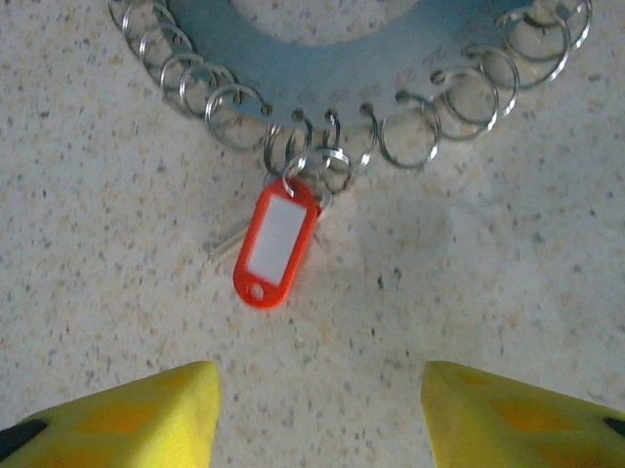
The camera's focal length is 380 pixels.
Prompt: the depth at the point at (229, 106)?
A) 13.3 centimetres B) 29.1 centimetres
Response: A)

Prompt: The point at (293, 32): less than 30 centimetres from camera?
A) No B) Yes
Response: B)

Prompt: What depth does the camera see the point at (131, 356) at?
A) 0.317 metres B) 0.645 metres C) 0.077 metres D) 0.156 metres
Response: D)

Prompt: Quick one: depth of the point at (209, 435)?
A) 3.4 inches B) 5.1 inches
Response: A)

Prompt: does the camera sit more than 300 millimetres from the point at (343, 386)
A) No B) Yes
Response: A)

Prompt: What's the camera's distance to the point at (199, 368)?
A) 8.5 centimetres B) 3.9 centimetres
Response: A)

